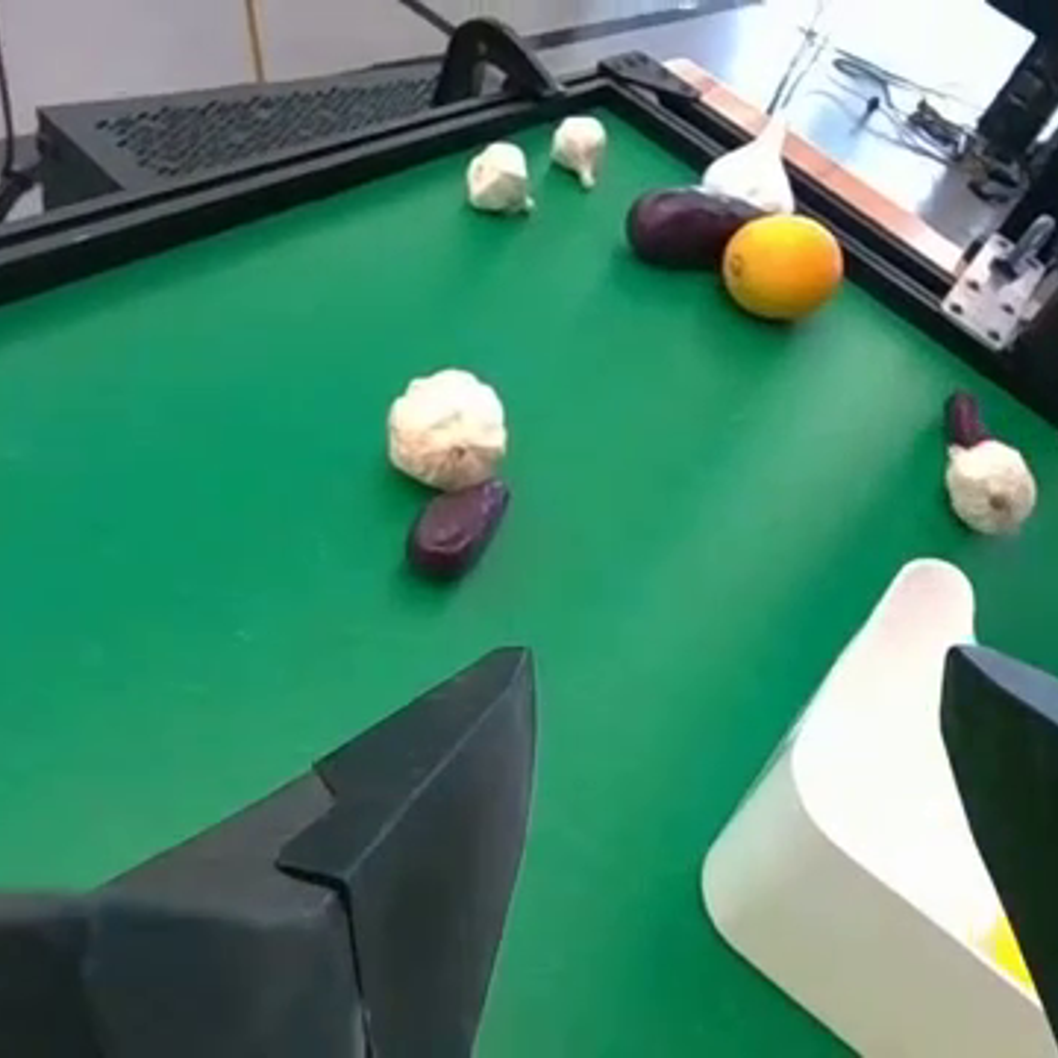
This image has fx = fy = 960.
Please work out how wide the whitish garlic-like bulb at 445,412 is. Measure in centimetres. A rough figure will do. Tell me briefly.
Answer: 4 cm wide.
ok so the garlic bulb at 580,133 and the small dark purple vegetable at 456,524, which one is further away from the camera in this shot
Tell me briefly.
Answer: The garlic bulb is more distant.
